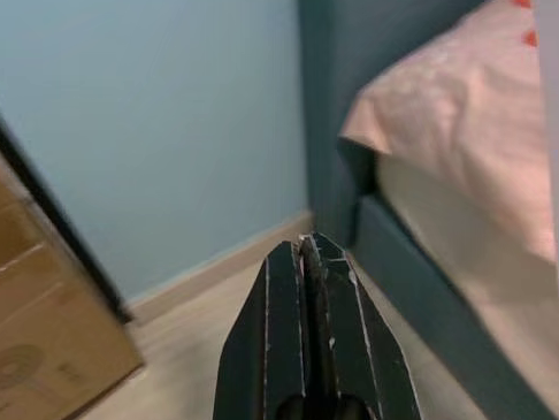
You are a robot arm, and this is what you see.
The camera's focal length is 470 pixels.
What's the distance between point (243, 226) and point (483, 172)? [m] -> 0.491
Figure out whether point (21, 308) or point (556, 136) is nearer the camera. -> point (556, 136)
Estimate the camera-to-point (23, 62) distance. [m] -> 0.505
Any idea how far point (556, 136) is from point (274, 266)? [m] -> 0.257
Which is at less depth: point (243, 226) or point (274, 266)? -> point (274, 266)
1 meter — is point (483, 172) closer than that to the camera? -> Yes
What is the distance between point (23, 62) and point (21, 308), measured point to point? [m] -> 0.283
